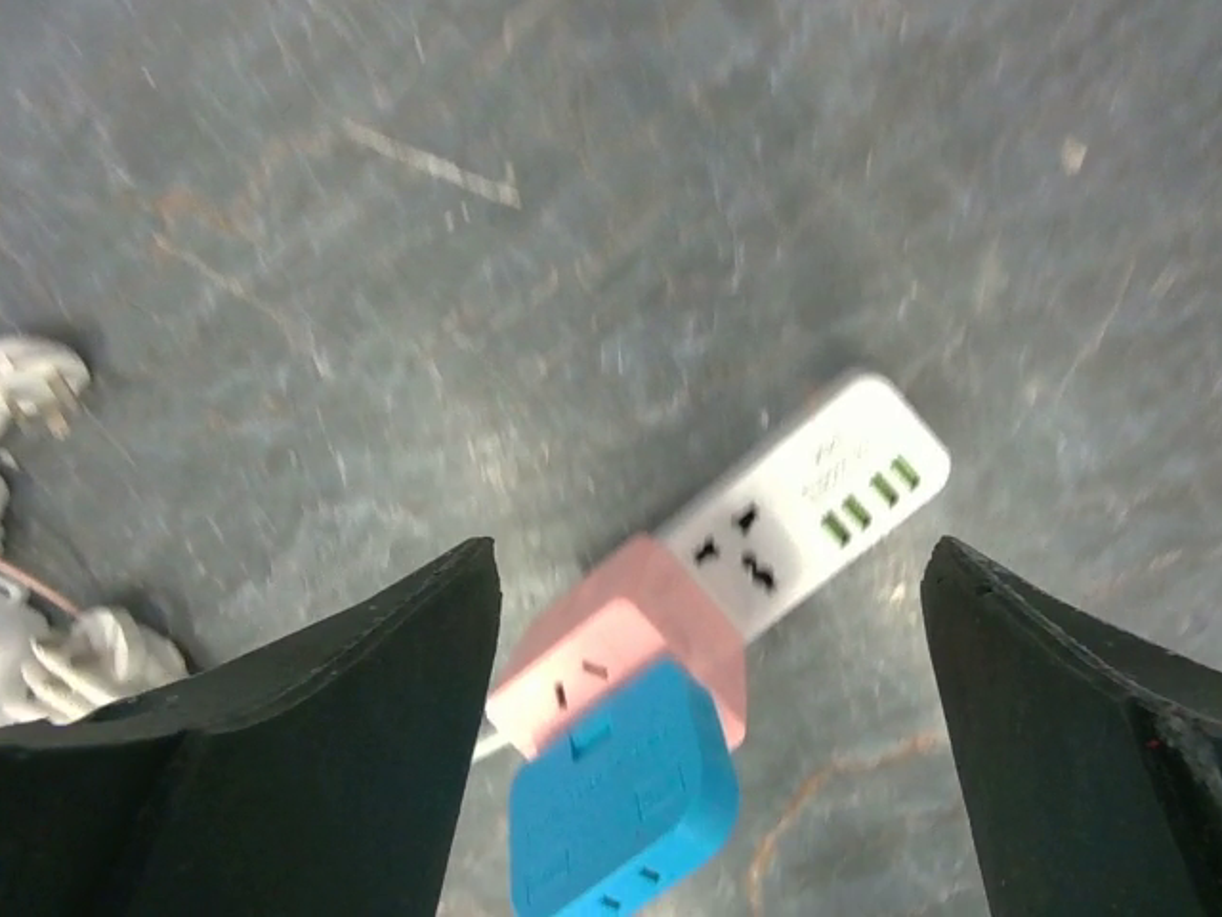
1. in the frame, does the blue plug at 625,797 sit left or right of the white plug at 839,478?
left
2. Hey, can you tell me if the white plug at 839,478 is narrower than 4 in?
yes
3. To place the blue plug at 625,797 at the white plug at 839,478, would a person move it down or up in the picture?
up
